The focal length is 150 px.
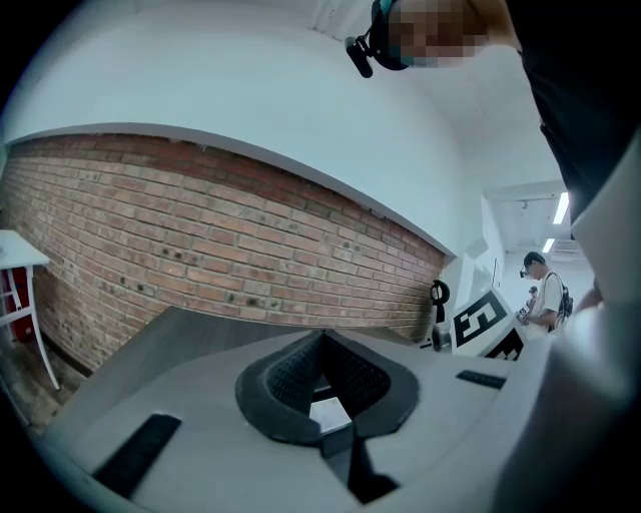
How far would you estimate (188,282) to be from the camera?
0.487 m

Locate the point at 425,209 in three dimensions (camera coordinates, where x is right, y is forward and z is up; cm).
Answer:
(66.6, 84.3, 29.5)

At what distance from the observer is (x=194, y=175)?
472 millimetres

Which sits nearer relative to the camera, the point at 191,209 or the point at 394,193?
the point at 191,209

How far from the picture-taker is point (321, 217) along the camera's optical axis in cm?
70.9

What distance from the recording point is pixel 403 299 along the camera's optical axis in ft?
3.252

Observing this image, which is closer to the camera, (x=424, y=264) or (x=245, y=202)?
(x=245, y=202)

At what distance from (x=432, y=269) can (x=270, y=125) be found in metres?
1.483

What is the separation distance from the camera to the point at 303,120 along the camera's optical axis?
19.95 inches

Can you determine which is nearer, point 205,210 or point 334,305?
point 205,210

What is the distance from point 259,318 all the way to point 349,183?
700 mm

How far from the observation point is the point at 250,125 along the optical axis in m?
0.428

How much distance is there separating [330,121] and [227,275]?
805mm

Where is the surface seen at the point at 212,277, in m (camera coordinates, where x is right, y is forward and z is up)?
(-0.439, 0.529, -0.087)

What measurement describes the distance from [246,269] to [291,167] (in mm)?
454

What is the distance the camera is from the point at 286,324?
0.661 m

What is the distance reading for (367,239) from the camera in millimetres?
828

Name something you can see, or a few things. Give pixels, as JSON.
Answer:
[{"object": "package", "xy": [330, 412]}, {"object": "person", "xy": [546, 292]}]
